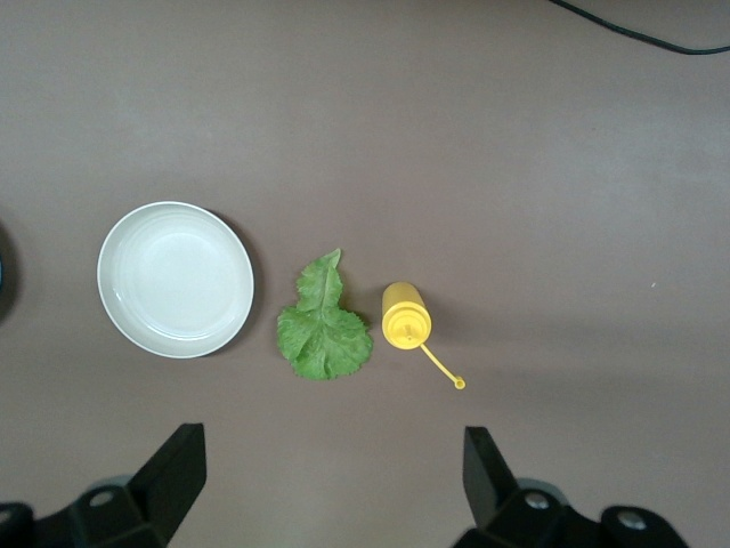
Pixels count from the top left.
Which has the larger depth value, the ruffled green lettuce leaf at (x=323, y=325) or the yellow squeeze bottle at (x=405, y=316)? The more distant is the ruffled green lettuce leaf.
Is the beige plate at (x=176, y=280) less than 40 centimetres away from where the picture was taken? no
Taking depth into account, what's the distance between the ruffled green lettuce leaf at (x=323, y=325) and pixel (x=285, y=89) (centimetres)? About 29.3 centimetres.
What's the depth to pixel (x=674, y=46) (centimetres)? About 50.6 centimetres from the camera.
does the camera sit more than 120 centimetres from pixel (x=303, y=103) no
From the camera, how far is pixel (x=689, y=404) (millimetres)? Roughly 574 millimetres.
